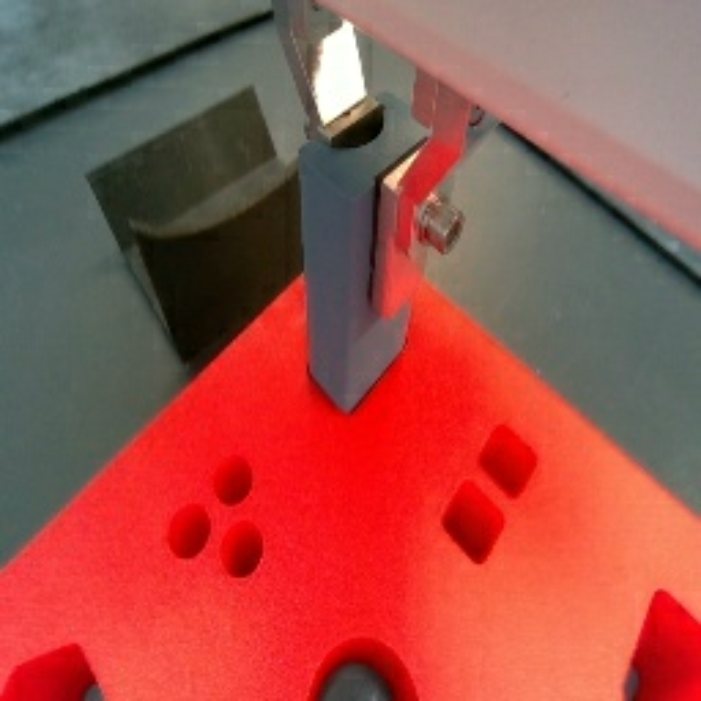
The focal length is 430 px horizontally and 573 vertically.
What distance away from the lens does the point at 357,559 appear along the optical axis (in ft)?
0.488

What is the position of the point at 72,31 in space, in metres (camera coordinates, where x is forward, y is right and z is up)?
(0.336, -0.214, 0.191)

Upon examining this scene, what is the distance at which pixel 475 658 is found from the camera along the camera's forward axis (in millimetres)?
136

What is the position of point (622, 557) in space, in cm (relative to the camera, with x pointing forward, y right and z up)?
(15.1, 10.0, -5.5)

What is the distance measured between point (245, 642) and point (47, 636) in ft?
0.207

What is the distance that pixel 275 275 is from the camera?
25.6 centimetres

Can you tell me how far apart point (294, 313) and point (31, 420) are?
5.91 inches

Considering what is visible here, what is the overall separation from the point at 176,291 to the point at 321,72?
123 millimetres

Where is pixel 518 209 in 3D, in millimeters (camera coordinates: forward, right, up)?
(304, 126, 77)

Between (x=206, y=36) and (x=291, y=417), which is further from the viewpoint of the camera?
(x=206, y=36)

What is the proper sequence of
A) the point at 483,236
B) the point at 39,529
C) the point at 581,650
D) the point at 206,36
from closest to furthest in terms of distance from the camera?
the point at 581,650 → the point at 39,529 → the point at 483,236 → the point at 206,36

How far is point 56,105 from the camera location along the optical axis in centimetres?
33.8

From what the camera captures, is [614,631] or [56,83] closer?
[614,631]

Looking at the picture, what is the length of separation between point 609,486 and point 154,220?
271 mm

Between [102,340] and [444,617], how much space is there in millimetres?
215

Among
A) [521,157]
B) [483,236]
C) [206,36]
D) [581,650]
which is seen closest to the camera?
[581,650]

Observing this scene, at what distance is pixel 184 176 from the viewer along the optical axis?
283 millimetres

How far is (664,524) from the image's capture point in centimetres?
15.7

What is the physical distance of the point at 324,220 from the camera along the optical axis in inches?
5.24

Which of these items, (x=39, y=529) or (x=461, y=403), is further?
(x=39, y=529)

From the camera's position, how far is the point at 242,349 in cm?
18.6

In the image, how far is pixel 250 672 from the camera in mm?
133

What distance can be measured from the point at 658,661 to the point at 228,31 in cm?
45.4
